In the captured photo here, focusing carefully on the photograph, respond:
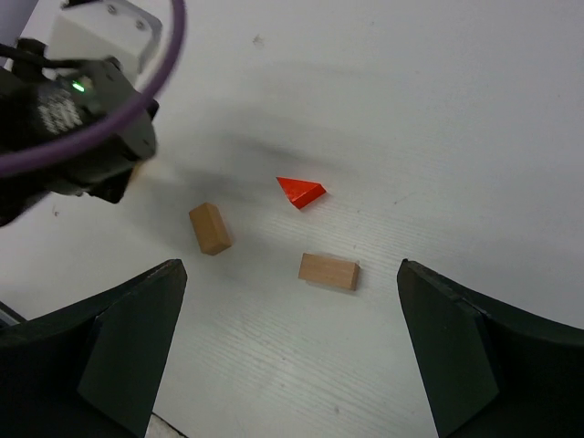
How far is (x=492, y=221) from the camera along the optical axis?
1.016 feet

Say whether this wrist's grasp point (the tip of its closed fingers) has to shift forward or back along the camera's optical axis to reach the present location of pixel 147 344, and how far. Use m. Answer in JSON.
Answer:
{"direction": "back", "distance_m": 0.037}

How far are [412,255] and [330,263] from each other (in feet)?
0.245

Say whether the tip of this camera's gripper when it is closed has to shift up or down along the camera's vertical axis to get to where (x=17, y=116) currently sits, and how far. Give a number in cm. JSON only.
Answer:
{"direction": "up", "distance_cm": 6.7}

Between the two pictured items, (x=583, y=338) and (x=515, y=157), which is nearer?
(x=583, y=338)

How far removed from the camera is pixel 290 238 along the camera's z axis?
36.7 centimetres

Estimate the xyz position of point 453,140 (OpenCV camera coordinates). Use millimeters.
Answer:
(155, -72, 338)

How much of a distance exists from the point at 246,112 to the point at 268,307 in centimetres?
22.6

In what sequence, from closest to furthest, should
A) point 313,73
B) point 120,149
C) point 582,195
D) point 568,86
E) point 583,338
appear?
point 583,338 → point 120,149 → point 582,195 → point 568,86 → point 313,73

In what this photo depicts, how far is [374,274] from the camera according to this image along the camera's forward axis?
0.331 m

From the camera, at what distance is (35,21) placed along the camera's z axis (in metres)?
0.625

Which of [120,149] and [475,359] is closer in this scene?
[475,359]

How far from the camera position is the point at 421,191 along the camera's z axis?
1.103 ft

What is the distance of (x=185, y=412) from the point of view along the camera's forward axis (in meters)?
0.358

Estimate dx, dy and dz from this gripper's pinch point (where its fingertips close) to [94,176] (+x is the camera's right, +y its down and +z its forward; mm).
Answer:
(-109, -44, 52)

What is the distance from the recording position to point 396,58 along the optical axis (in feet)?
1.241

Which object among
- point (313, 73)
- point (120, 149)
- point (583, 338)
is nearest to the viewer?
point (583, 338)

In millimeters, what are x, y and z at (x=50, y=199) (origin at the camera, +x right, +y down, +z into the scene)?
(-334, -25, 499)

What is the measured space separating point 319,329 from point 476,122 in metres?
0.243

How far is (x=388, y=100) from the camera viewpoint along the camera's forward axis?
0.369 m

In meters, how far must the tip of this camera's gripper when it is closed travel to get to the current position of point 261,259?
0.226

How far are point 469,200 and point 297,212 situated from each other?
0.162 meters

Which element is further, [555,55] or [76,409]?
[555,55]

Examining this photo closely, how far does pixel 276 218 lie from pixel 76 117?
0.768 ft

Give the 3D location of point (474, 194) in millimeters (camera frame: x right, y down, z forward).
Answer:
(167, -20, 320)

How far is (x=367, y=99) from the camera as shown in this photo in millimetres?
378
